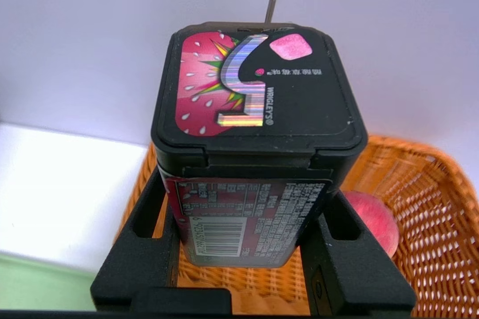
Prompt: Teleop here, how wide is the dark container near (259, 134) so I can set the jaws?
[A] 23 mm
[B] 66 mm
[C] 46 mm
[D] 33 mm
Response: C

Prompt: how long the dark container near (259, 134) in real life
[A] 41 mm
[B] 19 mm
[C] 9 mm
[D] 89 mm
Response: D

Prompt: Need the farther of the orange basket and the dark container near (259, 134) from the camera.
[A] the dark container
[B] the orange basket
Response: B

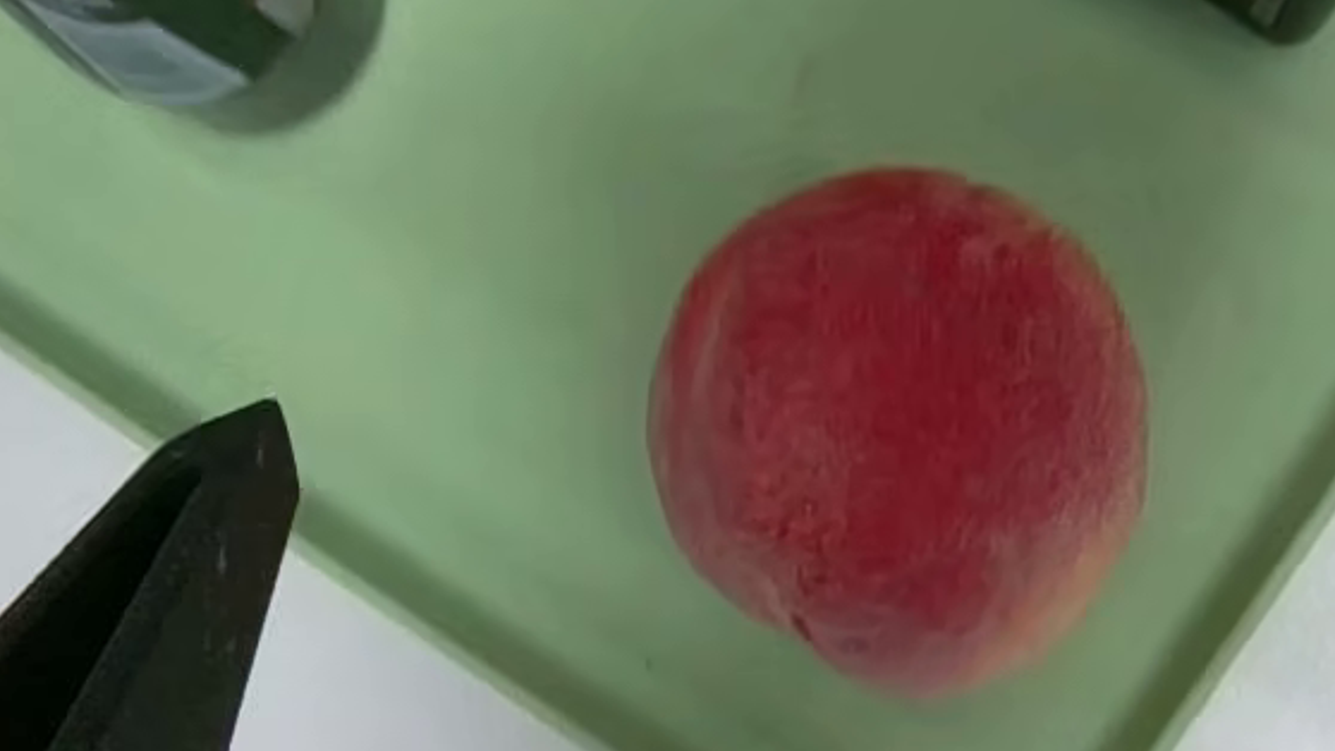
Prompt: Teleop here, how wide is the peach so I can set the jaws?
[A] 185 mm
[B] 111 mm
[C] 67 mm
[D] 307 mm
Response: C

